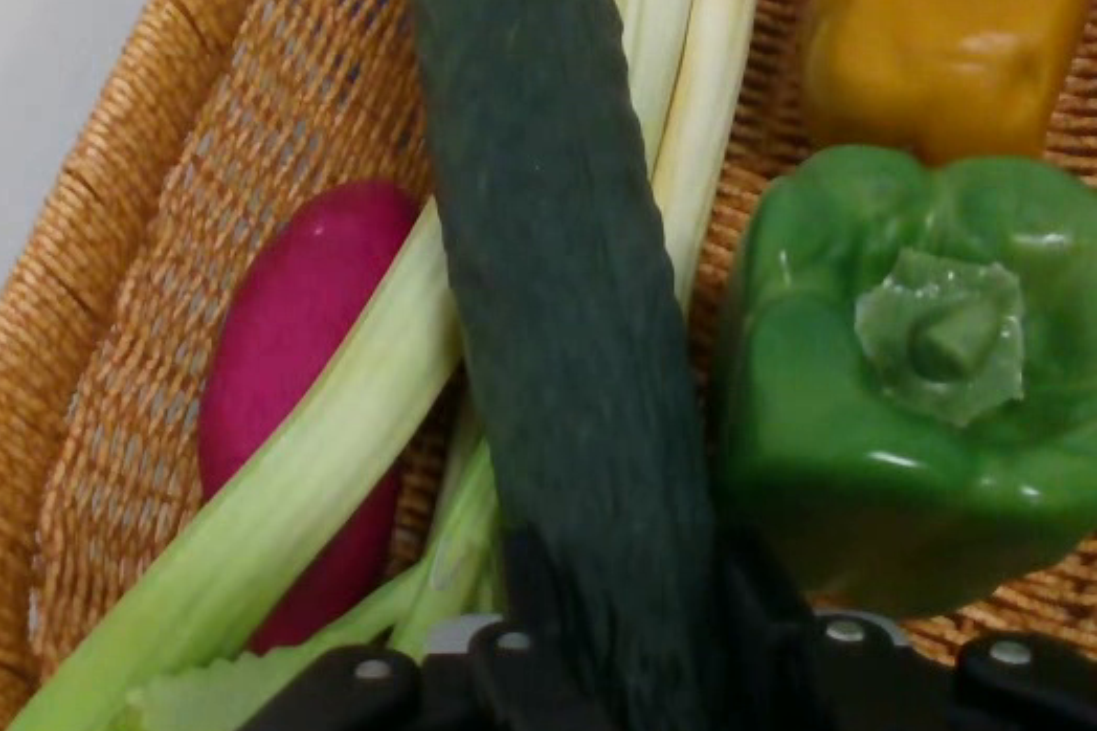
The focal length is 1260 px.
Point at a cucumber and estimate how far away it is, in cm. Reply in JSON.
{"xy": [566, 329], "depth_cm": 19.5}
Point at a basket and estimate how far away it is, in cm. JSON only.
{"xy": [49, 415], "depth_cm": 26.1}
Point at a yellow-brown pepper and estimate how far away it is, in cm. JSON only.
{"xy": [938, 51], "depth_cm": 24.7}
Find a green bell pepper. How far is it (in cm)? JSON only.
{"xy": [909, 371], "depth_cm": 19.2}
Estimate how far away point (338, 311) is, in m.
0.26
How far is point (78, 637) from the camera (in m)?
0.26
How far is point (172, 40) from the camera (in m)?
0.27
